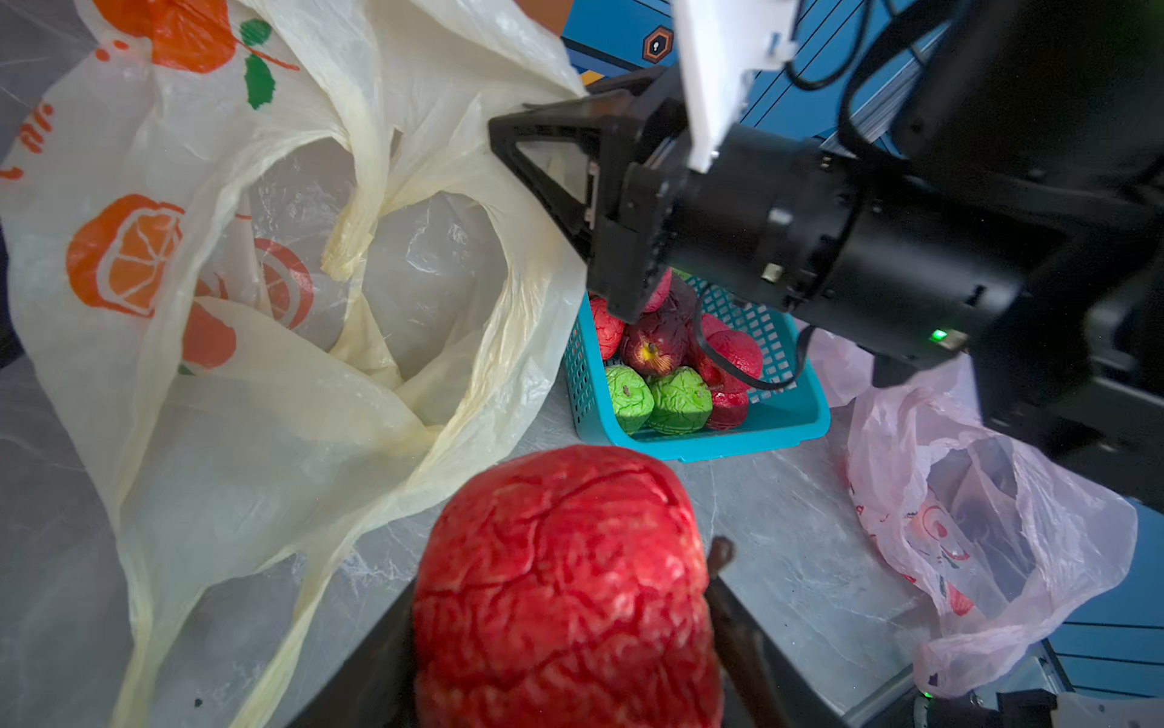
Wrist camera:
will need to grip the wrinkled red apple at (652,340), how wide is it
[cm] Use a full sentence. Side to side, the width of the wrinkled red apple at (652,340) is about 6.5 centimetres.
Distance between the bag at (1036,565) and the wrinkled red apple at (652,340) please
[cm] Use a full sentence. Measured point to point, the bag at (1036,565) and the wrinkled red apple at (652,340) are 50.2 centimetres apart.
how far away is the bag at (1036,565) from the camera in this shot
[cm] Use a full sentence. The bag at (1036,565) appears at a camera distance of 45.3 centimetres.
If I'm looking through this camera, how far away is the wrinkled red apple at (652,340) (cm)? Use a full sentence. The camera depth at the wrinkled red apple at (652,340) is 39.7 centimetres.
